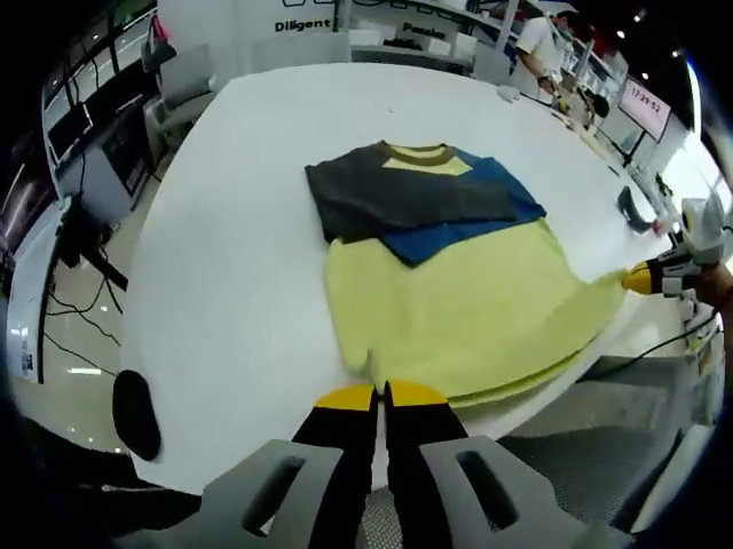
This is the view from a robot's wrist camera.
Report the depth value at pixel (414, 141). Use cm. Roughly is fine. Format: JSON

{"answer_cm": 39}

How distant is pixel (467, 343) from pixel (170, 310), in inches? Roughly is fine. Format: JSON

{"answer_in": 13}

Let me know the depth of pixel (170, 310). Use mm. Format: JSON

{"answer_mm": 205}

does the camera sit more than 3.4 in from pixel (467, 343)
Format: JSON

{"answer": true}

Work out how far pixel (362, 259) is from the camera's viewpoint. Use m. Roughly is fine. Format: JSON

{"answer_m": 0.26}

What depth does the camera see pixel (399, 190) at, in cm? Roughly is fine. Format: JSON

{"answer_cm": 30}

